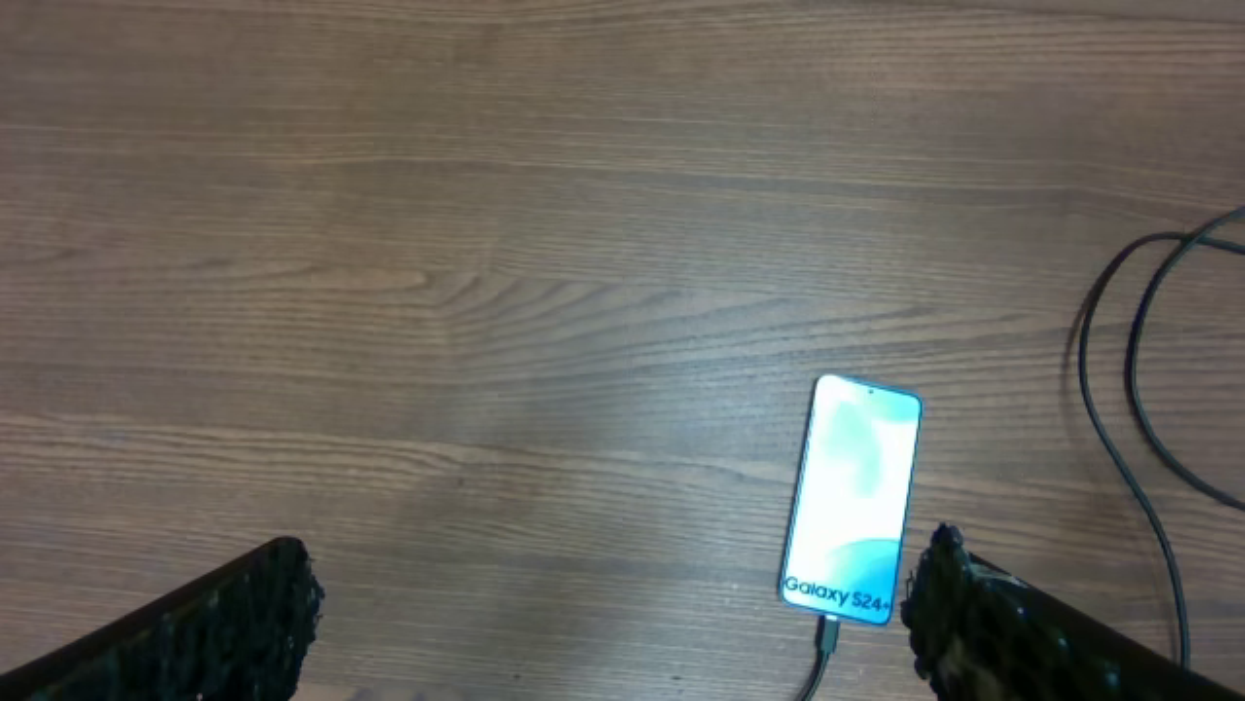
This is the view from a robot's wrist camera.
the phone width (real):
74 millimeters
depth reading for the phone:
429 millimeters
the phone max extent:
156 millimeters
